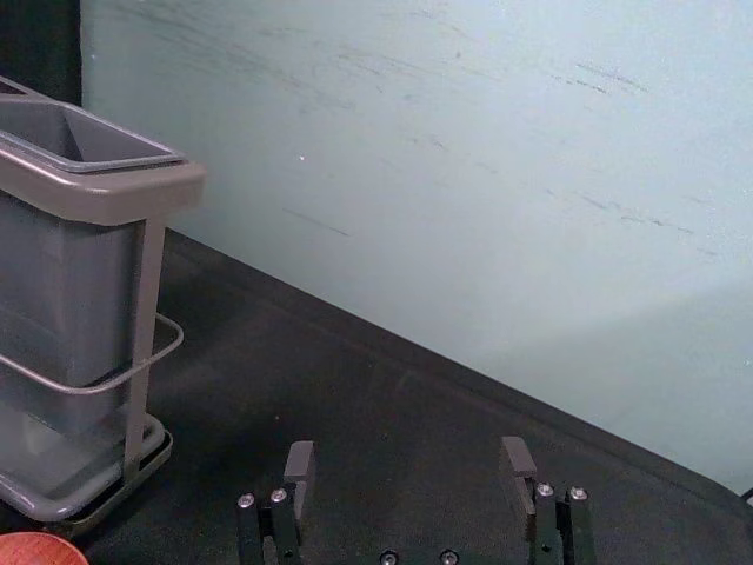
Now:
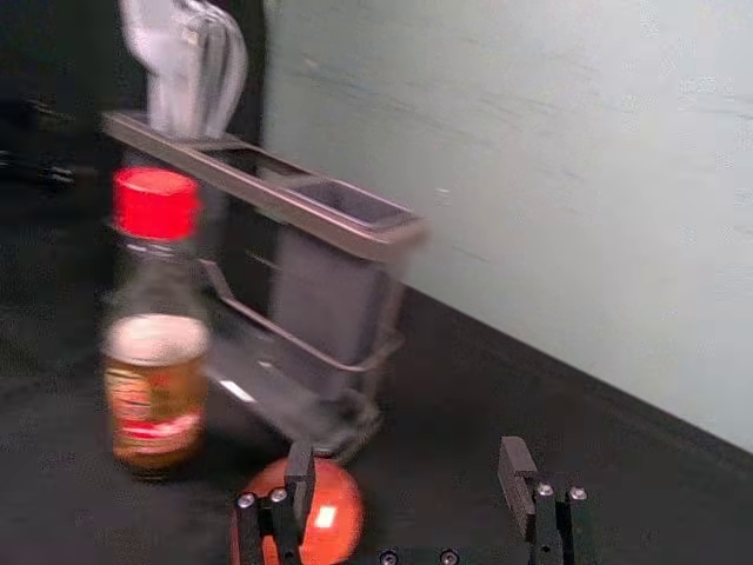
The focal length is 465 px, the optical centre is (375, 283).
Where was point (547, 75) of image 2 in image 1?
[410, 32]
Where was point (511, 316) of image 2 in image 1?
[378, 296]
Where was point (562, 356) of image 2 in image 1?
[430, 336]
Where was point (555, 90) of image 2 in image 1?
[419, 49]
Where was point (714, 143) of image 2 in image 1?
[571, 116]
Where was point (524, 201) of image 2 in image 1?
[388, 172]
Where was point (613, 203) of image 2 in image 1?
[477, 175]
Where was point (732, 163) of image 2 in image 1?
[586, 137]
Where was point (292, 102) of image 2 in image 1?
[118, 44]
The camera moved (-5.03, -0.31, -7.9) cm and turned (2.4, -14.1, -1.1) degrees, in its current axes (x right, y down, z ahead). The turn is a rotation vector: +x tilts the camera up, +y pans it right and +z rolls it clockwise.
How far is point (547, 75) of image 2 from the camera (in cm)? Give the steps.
Match in image 1: (410, 32)
Lens distortion: small
Corrected for the turn = (410, 32) rotated by (-2.4, 14.1, 1.1) degrees = (532, 46)
Parallax in y = 46 - 75 = -29 px
Pixels from centre = 46 - 283 = -237 px
Depth = (focal length × move down - pixels from centre × move ahead) / parallax = (465 × (-0.31) - (-237) × (-7.9)) / (-29) = (-144.15 - 1872.3) / (-29) = -2016.45 / (-29) = 69.5 cm
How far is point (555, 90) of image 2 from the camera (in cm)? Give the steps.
Match in image 1: (419, 49)
Lens distortion: small
Corrected for the turn = (419, 49) rotated by (-2.4, 14.1, 1.1) degrees = (542, 63)
Parallax in y = 63 - 90 = -27 px
Pixels from centre = 63 - 283 = -220 px
Depth = (focal length × move down - pixels from centre × move ahead) / parallax = (465 × (-0.31) - (-220) × (-7.9)) / (-27) = (-144.15 - 1738) / (-27) = -1882.15 / (-27) = 69.7 cm
